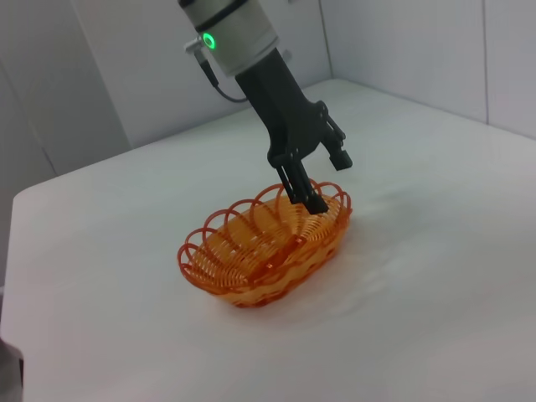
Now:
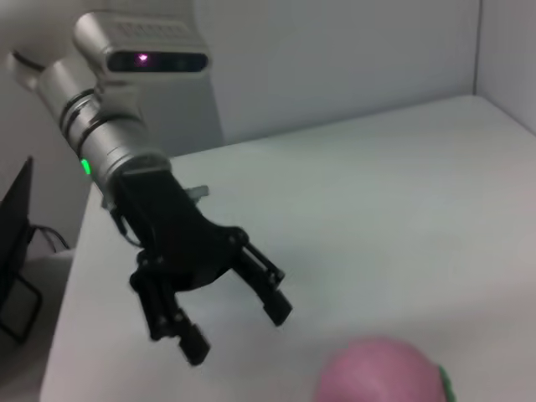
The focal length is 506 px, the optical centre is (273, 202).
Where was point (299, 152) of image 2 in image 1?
[199, 139]
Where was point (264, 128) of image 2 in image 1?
[165, 129]
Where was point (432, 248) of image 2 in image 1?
[314, 167]
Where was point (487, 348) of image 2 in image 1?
[360, 208]
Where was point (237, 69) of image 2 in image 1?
[132, 79]
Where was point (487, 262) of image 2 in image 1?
[355, 165]
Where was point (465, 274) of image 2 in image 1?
[340, 175]
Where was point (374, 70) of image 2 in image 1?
hidden
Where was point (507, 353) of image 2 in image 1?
[375, 206]
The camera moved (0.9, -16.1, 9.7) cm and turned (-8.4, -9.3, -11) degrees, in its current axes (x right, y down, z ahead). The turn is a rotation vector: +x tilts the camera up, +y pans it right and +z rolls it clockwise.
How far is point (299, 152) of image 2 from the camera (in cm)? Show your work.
Match in image 1: (199, 139)
Lens distortion: small
With the camera's turn undone = (199, 139) rotated by (8.4, 9.3, 11) degrees = (301, 57)
Disparity in y = 57 - 152 = -95 px
Pixels from centre = 57 - 202 = -145 px
Depth = (focal length * move down - pixels from centre * move ahead) / disparity = (506 * (-16.1) - (-145) * 9.7) / (-95) = (-8146.6 - (-1406.5)) / (-95) = -6740.1 / (-95) = 70.9 cm
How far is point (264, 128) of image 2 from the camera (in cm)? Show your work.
Match in image 1: (165, 129)
Lens distortion: small
With the camera's turn undone = (165, 129) rotated by (8.4, 9.3, 11) degrees = (269, 42)
Disparity in y = 42 - 128 = -86 px
Pixels from centre = 42 - 202 = -160 px
Depth = (focal length * move down - pixels from centre * move ahead) / disparity = (506 * (-16.1) - (-160) * 9.7) / (-86) = (-8146.6 - (-1552)) / (-86) = -6594.6 / (-86) = 76.7 cm
